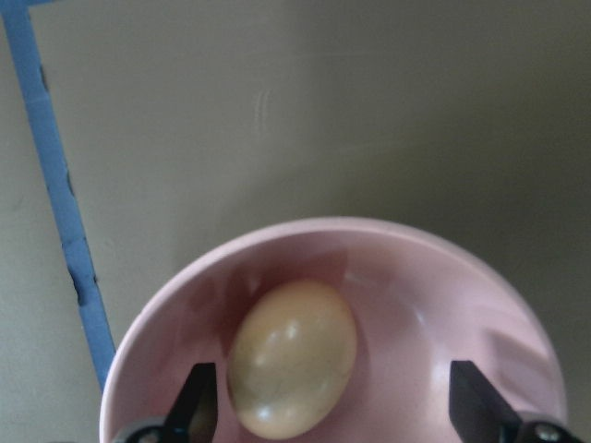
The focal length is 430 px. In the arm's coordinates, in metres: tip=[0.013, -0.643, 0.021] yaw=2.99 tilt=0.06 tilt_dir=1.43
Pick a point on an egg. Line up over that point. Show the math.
Egg: pixel (294, 346)
Spot straight below the gripper: (331, 376)
Error right in the image ≈ -0.013 m
Error up in the image ≈ 0.021 m
Image right, in the arm's axes = (cos(yaw), sin(yaw)) = (cos(2.99), sin(2.99)) = (-0.989, 0.151)
Image up, in the arm's axes = (-sin(yaw), cos(yaw)) = (-0.151, -0.989)
Move = error right × image right + error up × image up = -0.013 × (-0.989, 0.151) + 0.021 × (-0.151, -0.989) = (0.010, -0.023) m
Target = tip + move = (0.013, -0.643) + (0.010, -0.023) = (0.023, -0.666) m
Distance to move = √(0.010² + (-0.023)²) = 0.025 m
Lined up before moving (within 0.02 m)? 0.025 ≥ 0.02, so no
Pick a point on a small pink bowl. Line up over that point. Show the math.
Small pink bowl: pixel (429, 305)
Spot straight below the gripper: (331, 376)
Error right in the image ≈ 0.034 m
Error up in the image ≈ 0.030 m
Image right, in the arm's axes = (cos(yaw), sin(yaw)) = (cos(2.99), sin(2.99)) = (-0.989, 0.151)
Image up, in the arm's axes = (-sin(yaw), cos(yaw)) = (-0.151, -0.989)
Move = error right × image right + error up × image up = 0.034 × (-0.989, 0.151) + 0.030 × (-0.151, -0.989) = (-0.038, -0.025) m
Target = tip + move = (0.013, -0.643) + (-0.038, -0.025) = (-0.025, -0.668) m
Distance to move = √((-0.038)² + (-0.025)²) = 0.045 m
Lined up before moving (within 0.02 m)? 0.045 ≥ 0.02, so no
